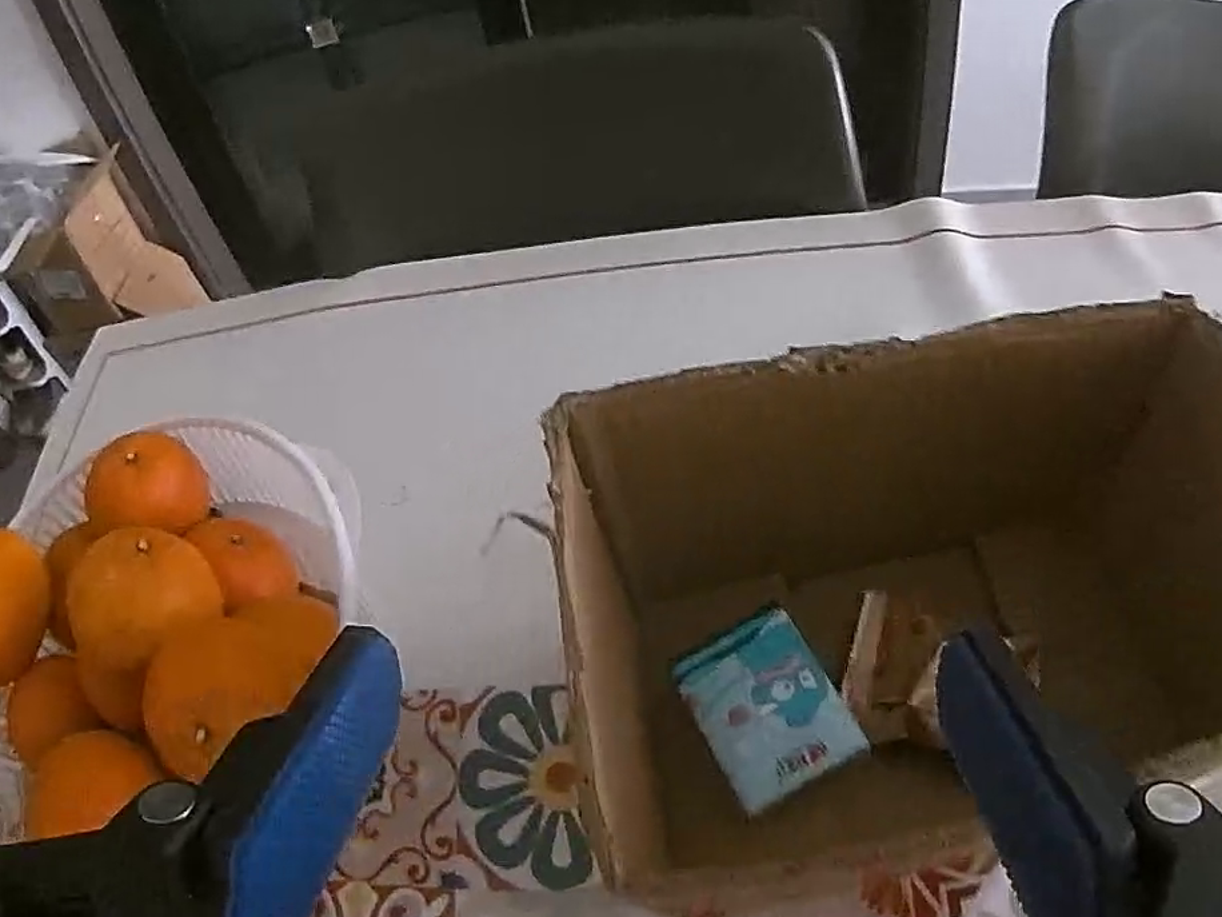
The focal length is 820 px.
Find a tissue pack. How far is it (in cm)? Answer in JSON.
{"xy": [773, 706], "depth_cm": 29.0}
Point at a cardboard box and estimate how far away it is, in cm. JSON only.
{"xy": [959, 570], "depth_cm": 35.0}
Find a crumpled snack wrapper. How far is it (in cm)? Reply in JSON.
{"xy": [899, 673], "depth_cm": 30.4}
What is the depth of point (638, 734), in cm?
28.5
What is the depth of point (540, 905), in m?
0.290
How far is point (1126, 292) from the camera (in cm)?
45.1
